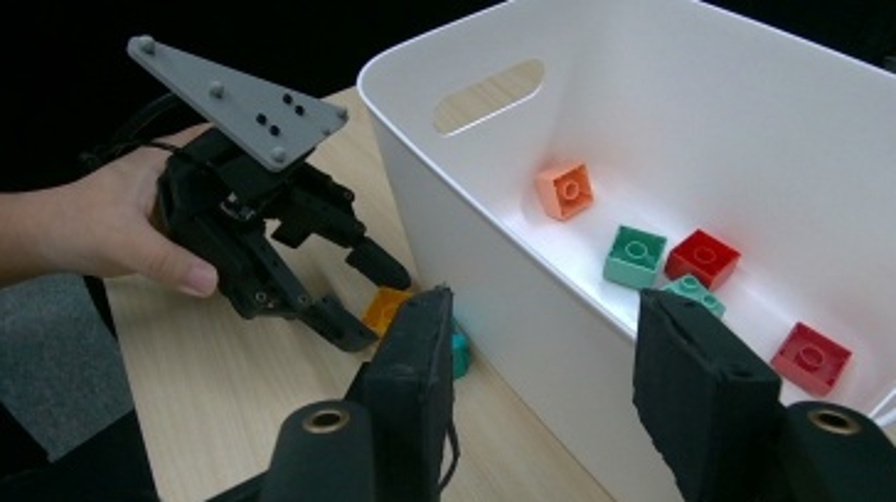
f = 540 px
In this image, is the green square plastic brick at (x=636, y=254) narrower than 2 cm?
no

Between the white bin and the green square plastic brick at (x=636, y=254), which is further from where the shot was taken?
the green square plastic brick

